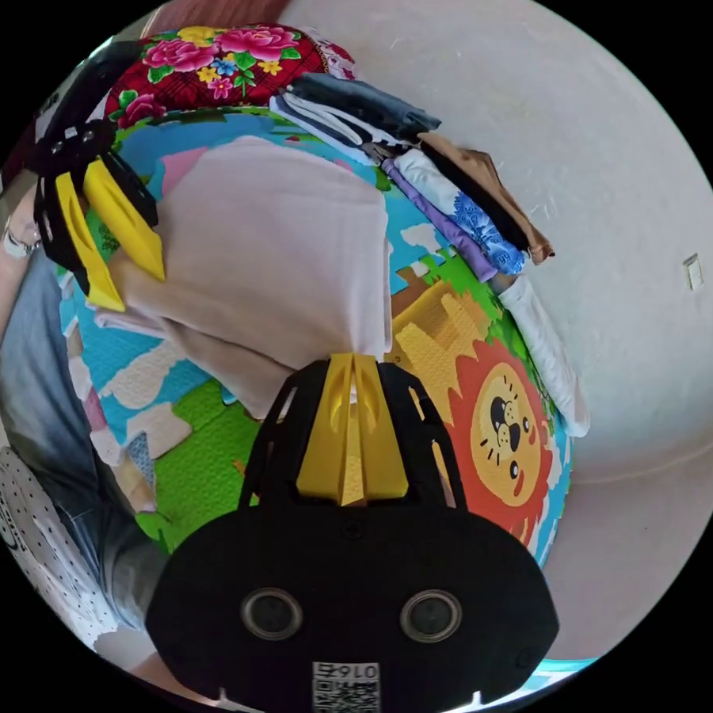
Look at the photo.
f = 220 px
Report the depth value at the spot at pixel [467, 429].
Answer:
275 mm
Report the depth value at the spot at pixel [436, 215].
Answer:
440 mm
Report the depth value at the spot at pixel [483, 446].
Answer:
281 mm
Report the depth value at the spot at pixel [535, 262].
Answer:
380 mm
